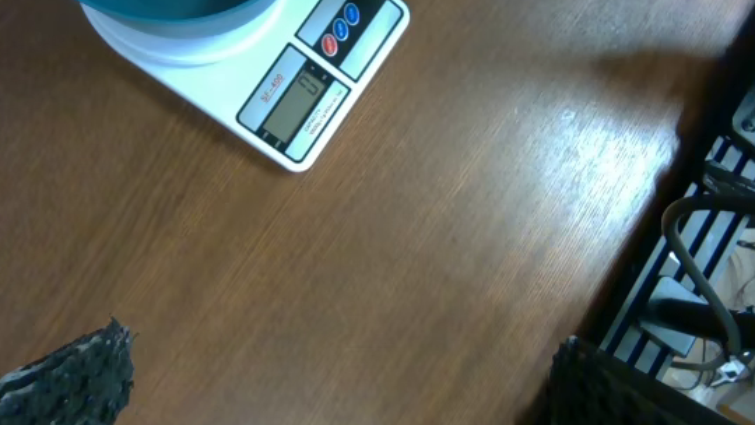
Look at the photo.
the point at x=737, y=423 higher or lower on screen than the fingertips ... lower
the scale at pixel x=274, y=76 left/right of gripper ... left
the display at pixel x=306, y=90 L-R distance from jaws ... left by 30 millimetres
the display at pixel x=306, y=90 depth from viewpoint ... 324 millimetres
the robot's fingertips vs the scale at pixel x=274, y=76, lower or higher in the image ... lower
